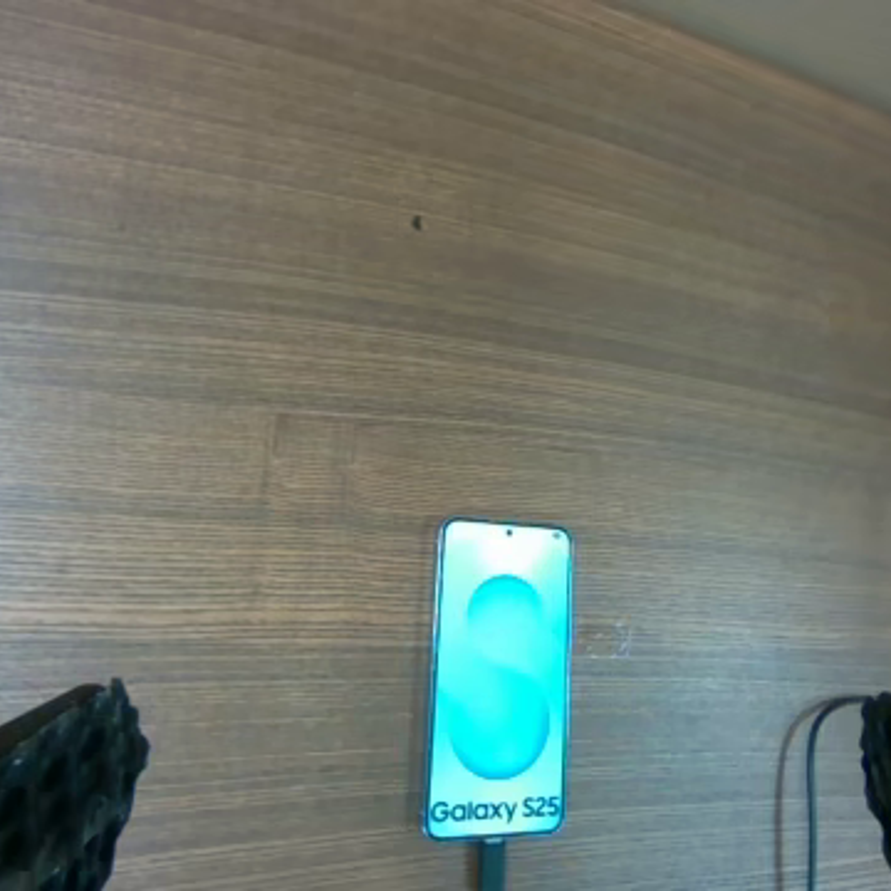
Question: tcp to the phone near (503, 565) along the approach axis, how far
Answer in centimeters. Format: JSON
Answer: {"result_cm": 25.3}

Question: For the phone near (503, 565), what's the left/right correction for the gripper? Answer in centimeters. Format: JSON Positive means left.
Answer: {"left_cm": 0.5}

